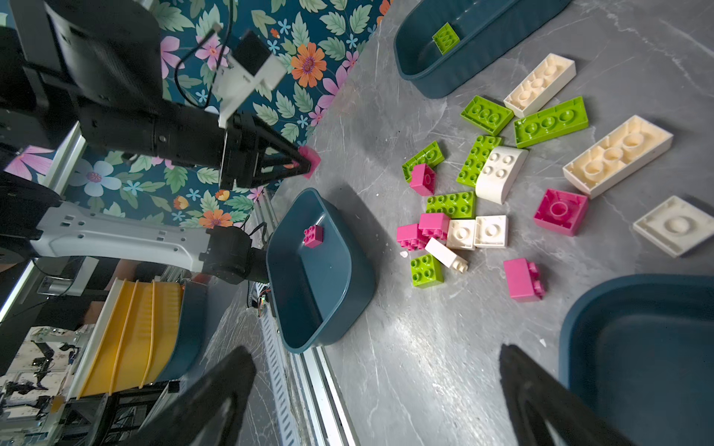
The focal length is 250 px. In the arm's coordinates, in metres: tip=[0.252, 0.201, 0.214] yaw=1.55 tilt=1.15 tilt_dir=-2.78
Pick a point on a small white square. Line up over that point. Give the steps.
Small white square: at (492, 225)
Where the gripper would land: (511, 368)
Error right in the image: about 0.019 m (measured in the arm's xy plane; from this camera angle, the point appears left of the landing spot)
Error up in the image: about 0.125 m
Image right, in the arm's axes = (cos(yaw), sin(yaw)) = (cos(1.55), sin(1.55)) = (0.021, 1.000)
Image up, in the arm's axes = (-sin(yaw), cos(yaw)) = (-1.000, 0.021)
Move = error right * image right + error up * image up = 0.019 * (0.021, 1.000) + 0.125 * (-1.000, 0.021) = (-0.125, 0.022) m
New position = tip + move = (0.252, 0.201) + (-0.125, 0.022) = (0.127, 0.223) m
Distance to move = sqrt((-0.125)^2 + 0.022^2) = 0.127 m
Already lined up (within 0.02 m)? 0.127 >= 0.02, so no
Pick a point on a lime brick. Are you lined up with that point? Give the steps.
Lime brick: at (561, 119)
Where the gripper would land: (511, 368)
Error right in the image: about 0.113 m
Error up in the image: about 0.211 m
Image right, in the arm's axes = (cos(yaw), sin(yaw)) = (cos(1.55), sin(1.55)) = (0.021, 1.000)
Image up, in the arm's axes = (-sin(yaw), cos(yaw)) = (-1.000, 0.021)
Move = error right * image right + error up * image up = 0.113 * (0.021, 1.000) + 0.211 * (-1.000, 0.021) = (-0.209, 0.117) m
New position = tip + move = (0.252, 0.201) + (-0.209, 0.117) = (0.043, 0.318) m
Distance to move = sqrt((-0.209)^2 + 0.117^2) = 0.240 m
Lined up (within 0.02 m)? 0.240 >= 0.02, so no
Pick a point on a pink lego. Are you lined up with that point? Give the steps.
Pink lego: at (526, 290)
Where the gripper would land: (511, 368)
Error right in the image: about 0.035 m
Error up in the image: about 0.053 m
Image right, in the arm's axes = (cos(yaw), sin(yaw)) = (cos(1.55), sin(1.55)) = (0.021, 1.000)
Image up, in the arm's axes = (-sin(yaw), cos(yaw)) = (-1.000, 0.021)
Move = error right * image right + error up * image up = 0.035 * (0.021, 1.000) + 0.053 * (-1.000, 0.021) = (-0.052, 0.036) m
New position = tip + move = (0.252, 0.201) + (-0.052, 0.036) = (0.200, 0.237) m
Distance to move = sqrt((-0.052)^2 + 0.036^2) = 0.063 m
Lined up (within 0.02 m)? 0.063 >= 0.02, so no
